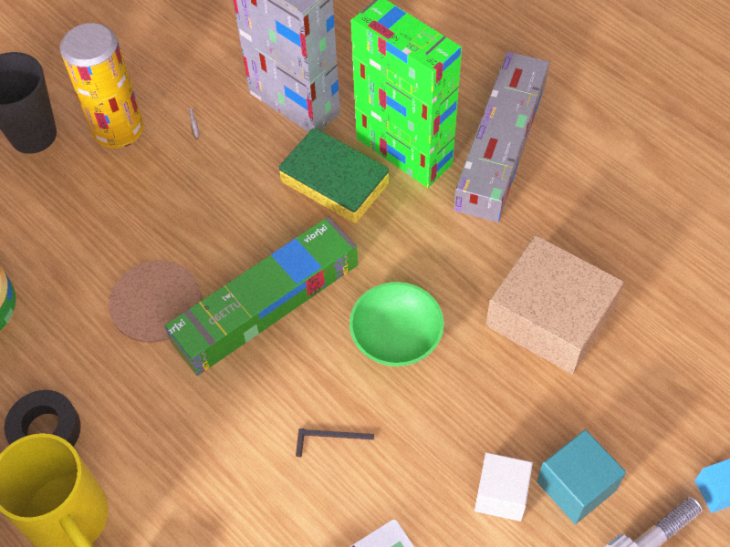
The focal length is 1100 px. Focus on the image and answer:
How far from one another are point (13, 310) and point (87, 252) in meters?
0.089

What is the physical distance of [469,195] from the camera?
1.037m

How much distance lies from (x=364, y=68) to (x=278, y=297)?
0.225 meters

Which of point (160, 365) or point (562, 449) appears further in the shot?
point (160, 365)

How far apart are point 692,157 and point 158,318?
0.547 meters

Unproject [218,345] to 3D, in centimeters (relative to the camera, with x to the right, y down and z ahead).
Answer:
(-13.0, 6.4, 97.0)

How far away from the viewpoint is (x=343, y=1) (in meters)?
1.212

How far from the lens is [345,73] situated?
116.0cm

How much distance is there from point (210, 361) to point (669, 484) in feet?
1.349

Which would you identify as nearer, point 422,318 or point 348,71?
point 422,318

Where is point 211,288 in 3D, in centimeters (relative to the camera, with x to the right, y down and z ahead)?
(-14.5, 1.4, 103.1)

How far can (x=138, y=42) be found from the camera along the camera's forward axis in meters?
1.188

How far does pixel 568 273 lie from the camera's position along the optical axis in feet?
3.193

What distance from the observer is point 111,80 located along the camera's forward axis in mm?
1030

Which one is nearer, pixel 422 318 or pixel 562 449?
pixel 562 449

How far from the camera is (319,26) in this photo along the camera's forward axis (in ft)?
3.280

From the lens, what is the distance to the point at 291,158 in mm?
1073
